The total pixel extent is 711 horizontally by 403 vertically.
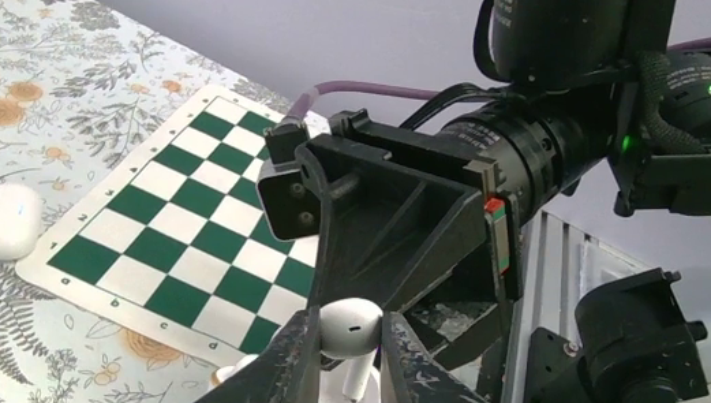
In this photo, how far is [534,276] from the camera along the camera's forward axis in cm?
61.1

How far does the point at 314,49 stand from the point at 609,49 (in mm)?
483

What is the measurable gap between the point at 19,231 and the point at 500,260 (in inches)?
13.23

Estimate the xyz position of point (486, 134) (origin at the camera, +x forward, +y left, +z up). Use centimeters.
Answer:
(25.8, -5.7, 2.9)

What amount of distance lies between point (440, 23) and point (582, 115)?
38.9 centimetres

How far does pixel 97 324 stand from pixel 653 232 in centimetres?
61.4

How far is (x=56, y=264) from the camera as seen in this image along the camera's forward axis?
1.360ft

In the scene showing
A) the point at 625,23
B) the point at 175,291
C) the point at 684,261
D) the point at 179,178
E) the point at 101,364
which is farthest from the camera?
the point at 684,261

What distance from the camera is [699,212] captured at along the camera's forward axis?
0.886 feet

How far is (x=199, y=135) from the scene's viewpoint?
0.59 metres

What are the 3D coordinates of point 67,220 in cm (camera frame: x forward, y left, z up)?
(44.8, 22.1, -1.5)

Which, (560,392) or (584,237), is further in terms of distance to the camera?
(584,237)

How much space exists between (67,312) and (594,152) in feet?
1.12

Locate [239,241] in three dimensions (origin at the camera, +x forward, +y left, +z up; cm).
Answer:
(49.7, 9.8, -3.4)

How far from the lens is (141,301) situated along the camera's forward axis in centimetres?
41.6

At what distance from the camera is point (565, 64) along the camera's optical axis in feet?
0.83

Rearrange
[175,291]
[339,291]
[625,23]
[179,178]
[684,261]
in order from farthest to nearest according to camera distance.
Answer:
[684,261], [179,178], [175,291], [625,23], [339,291]

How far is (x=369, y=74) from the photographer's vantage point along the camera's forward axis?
69.3cm

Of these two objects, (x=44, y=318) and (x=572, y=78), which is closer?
(x=572, y=78)

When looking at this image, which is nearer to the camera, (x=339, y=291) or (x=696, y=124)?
(x=339, y=291)

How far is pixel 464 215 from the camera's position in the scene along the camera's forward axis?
0.653ft

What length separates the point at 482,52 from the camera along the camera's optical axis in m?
0.29

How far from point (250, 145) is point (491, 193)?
1.388ft
